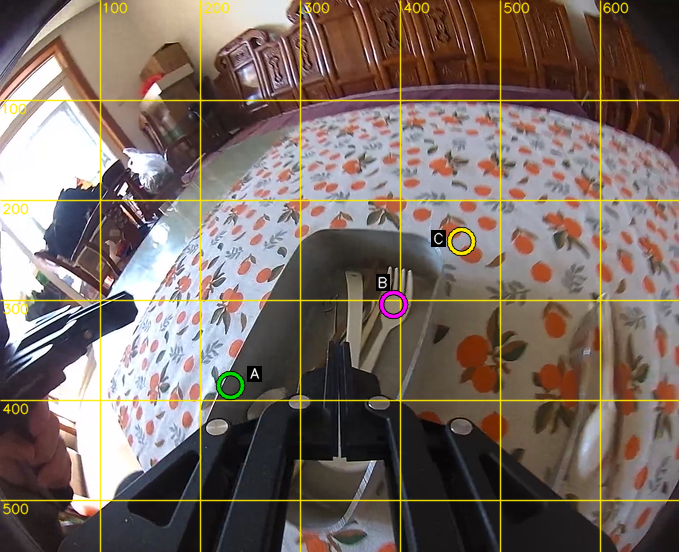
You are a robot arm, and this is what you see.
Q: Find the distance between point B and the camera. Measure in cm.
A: roughly 20.9 cm
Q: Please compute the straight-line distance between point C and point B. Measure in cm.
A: roughly 9.4 cm
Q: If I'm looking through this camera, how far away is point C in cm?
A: roughly 22.8 cm
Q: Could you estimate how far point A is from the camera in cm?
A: roughly 17.3 cm
